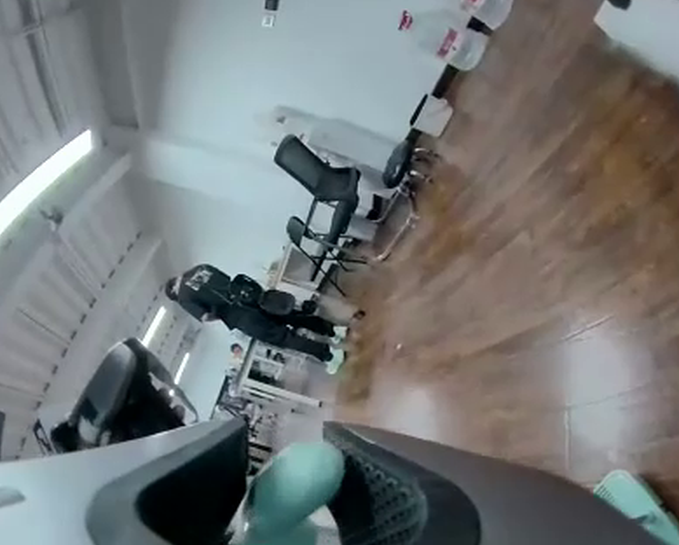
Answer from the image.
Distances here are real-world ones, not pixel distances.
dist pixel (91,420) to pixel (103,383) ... 40 mm.
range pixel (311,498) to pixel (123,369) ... 176 mm.
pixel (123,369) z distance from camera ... 149 mm.
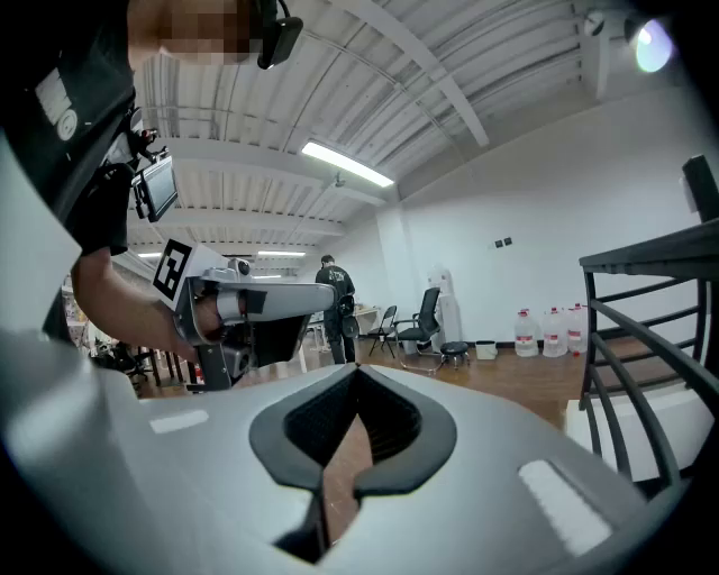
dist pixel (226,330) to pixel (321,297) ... 112 mm.
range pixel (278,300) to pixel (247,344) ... 82 mm.
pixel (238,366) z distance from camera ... 141 mm.
